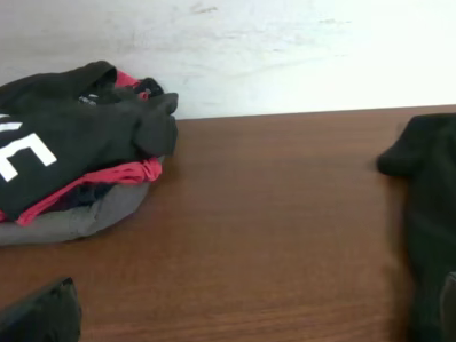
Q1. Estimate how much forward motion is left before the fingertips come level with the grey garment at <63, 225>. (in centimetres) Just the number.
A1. 21.7

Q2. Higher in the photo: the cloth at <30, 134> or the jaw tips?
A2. the cloth at <30, 134>

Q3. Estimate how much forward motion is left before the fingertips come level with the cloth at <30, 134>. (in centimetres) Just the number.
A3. 25.6

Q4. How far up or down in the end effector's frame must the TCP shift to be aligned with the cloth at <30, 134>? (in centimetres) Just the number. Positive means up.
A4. -5.8

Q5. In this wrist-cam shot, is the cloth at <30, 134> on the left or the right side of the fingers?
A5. left

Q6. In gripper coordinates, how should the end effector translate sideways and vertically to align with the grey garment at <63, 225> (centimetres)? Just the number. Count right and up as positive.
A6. -18.9, -13.6

